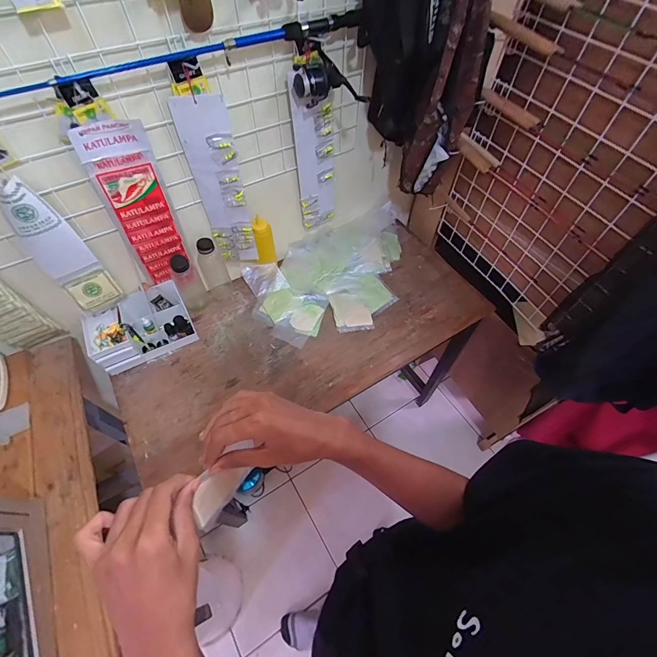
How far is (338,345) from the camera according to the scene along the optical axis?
36.19 inches

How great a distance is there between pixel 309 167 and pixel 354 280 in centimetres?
32.7

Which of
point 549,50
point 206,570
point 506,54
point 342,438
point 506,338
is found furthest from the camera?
point 206,570

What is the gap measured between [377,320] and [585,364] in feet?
1.582

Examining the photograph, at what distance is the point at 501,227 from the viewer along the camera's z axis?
93.2cm

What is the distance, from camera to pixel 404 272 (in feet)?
3.483

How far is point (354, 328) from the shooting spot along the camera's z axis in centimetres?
94.3

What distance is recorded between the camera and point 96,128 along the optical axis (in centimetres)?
57.5

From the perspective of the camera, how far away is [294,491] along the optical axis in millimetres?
1367

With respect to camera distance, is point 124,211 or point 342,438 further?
point 124,211

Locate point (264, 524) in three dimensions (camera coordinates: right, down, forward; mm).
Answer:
(-246, 756, 1321)

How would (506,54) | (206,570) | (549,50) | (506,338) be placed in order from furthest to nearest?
(206,570), (506,338), (506,54), (549,50)

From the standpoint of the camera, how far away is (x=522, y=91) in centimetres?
73.3

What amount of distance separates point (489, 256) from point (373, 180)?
1.346ft

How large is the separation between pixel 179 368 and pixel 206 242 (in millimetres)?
327

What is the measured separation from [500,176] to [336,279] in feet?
1.610

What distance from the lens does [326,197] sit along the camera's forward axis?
3.156 feet

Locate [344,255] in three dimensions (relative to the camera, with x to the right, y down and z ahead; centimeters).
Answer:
(5.0, -22.1, 103.9)

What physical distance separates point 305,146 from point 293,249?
1.000 ft

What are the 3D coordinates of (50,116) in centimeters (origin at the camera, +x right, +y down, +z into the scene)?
(-44.1, -33.6, 54.2)

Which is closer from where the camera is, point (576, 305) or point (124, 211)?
point (124, 211)

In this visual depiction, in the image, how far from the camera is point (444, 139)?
0.823 metres
